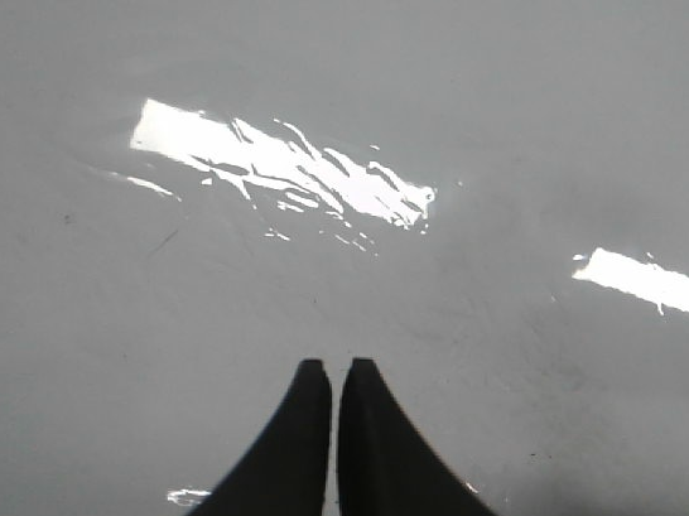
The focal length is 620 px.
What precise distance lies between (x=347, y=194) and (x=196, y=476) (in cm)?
14.0

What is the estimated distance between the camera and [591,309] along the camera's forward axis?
37.1 centimetres

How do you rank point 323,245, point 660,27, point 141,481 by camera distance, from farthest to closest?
point 660,27
point 323,245
point 141,481

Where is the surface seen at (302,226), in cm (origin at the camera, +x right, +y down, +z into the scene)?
(-1.9, -1.5, 28.5)

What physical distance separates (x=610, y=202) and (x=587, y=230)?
31mm

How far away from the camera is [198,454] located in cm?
24.6

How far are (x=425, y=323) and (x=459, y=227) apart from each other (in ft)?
0.19

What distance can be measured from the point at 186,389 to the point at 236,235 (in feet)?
0.22

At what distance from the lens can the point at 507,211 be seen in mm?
353

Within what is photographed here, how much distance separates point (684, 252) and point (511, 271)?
161 mm

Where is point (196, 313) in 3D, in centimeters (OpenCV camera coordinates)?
(-6.0, 2.2, 25.5)

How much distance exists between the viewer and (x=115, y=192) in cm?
24.7

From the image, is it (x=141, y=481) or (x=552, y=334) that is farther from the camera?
(x=552, y=334)

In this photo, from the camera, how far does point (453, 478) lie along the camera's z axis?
0.08m

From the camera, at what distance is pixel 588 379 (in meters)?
0.36

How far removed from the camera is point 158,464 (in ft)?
0.78

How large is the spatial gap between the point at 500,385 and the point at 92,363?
19.9 cm

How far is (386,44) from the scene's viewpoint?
332 millimetres

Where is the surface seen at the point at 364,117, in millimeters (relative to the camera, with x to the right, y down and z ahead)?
(10, -72, 315)

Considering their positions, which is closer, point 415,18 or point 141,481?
point 141,481

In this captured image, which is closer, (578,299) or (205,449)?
(205,449)

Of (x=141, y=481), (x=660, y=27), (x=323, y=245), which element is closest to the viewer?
(x=141, y=481)

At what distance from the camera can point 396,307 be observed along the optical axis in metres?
0.30
